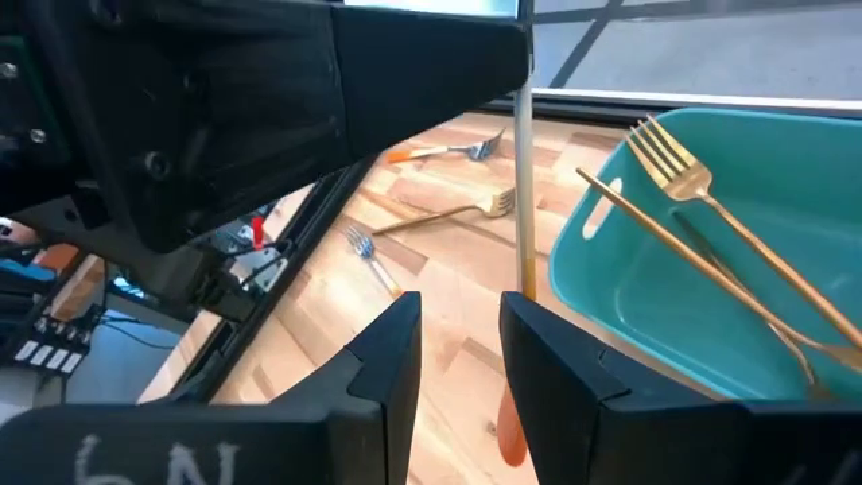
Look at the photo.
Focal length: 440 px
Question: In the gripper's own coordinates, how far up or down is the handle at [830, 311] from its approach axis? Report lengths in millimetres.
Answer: 56 down

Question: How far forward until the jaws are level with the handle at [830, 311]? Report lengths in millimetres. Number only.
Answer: 99

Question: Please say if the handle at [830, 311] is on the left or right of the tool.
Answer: right

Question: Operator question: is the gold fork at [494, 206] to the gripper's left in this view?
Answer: Nope.

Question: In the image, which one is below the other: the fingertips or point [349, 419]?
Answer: Point [349, 419].

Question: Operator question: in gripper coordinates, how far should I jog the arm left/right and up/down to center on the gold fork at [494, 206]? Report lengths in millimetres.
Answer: 54 to the right, 66 down

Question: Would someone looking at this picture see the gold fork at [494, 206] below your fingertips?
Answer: Nope.

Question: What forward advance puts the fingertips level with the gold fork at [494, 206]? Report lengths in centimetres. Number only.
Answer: 32.6

